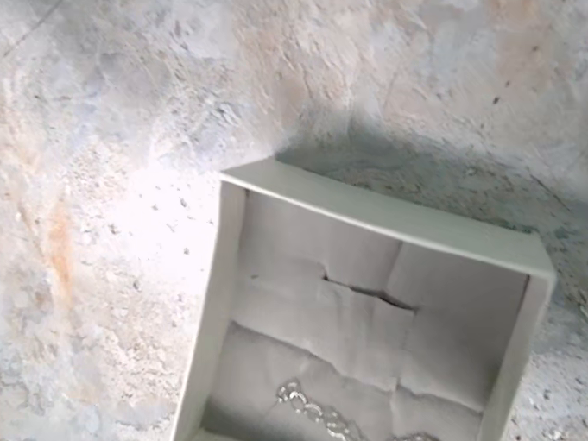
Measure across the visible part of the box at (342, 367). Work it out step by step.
True size ≈ 8.3 cm
Edges: (199, 326), (507, 415)
Size in the image = √((507 − 199)² + (415 − 326)²) = 321 px
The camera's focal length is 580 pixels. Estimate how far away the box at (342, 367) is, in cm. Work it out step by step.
Depth = focal length × true size / size in the image = 580 × 8.3 / 321 = 15.0 cm
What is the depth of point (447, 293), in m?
0.149
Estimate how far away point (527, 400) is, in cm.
14.9
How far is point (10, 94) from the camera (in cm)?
17.4
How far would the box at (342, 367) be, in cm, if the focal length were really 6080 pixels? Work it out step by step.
Depth = focal length × true size / size in the image = 6080 × 8.3 / 321 = 157.2 cm
